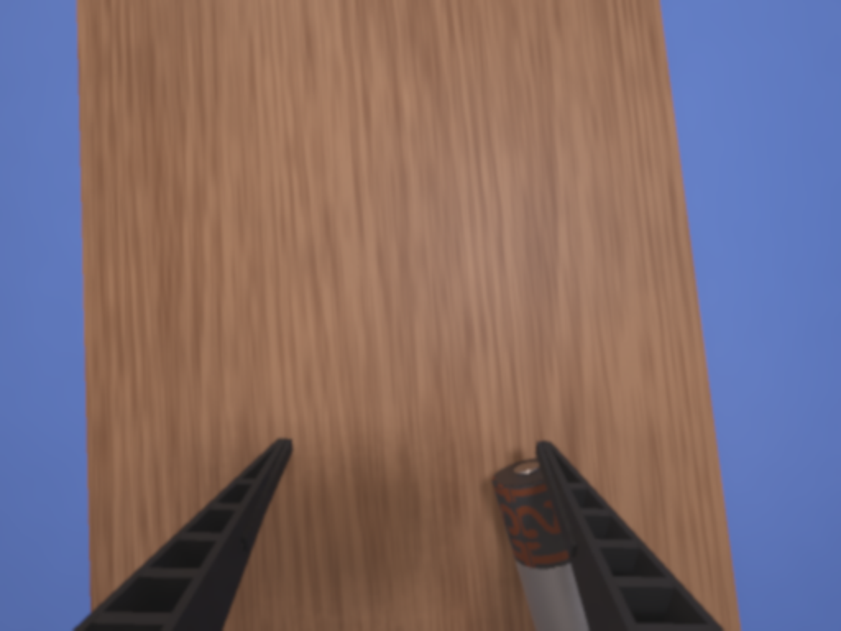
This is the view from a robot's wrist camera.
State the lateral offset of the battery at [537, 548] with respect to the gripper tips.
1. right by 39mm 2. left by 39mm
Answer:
1. right by 39mm
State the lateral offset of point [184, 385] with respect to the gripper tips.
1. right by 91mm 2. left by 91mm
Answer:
2. left by 91mm
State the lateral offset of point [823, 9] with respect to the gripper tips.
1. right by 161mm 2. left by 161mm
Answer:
1. right by 161mm
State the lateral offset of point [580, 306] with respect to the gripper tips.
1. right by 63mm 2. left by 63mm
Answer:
1. right by 63mm
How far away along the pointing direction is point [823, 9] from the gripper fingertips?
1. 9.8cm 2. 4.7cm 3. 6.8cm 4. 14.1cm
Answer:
1. 9.8cm
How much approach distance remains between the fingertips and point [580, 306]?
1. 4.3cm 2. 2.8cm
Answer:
1. 4.3cm
